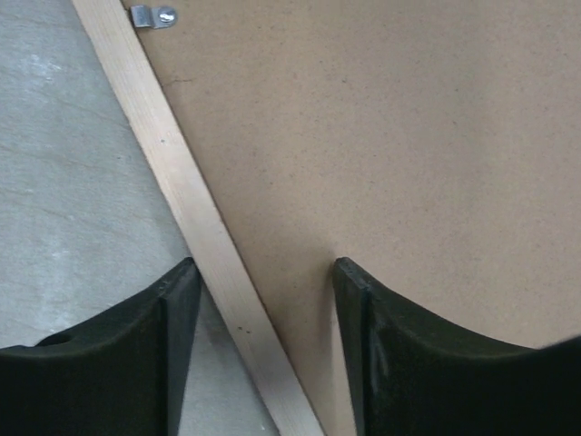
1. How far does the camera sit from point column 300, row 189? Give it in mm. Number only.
157
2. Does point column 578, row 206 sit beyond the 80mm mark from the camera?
yes
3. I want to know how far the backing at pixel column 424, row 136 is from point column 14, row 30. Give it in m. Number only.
0.162
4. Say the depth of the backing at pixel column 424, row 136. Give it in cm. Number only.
16.4
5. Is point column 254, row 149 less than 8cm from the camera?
no
